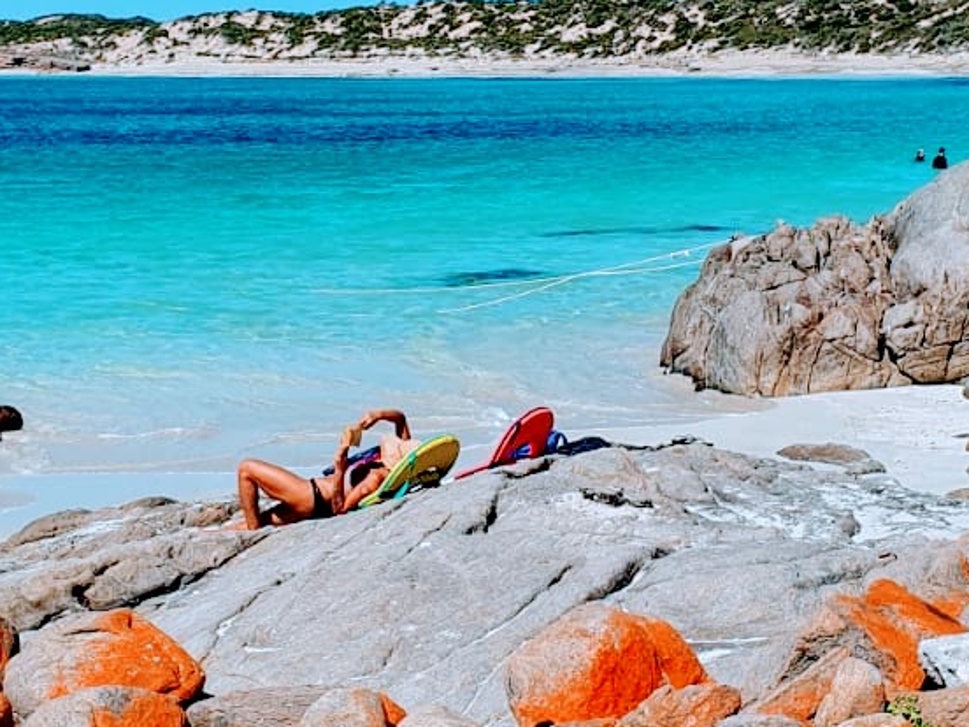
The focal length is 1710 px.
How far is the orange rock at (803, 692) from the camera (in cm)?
618.6
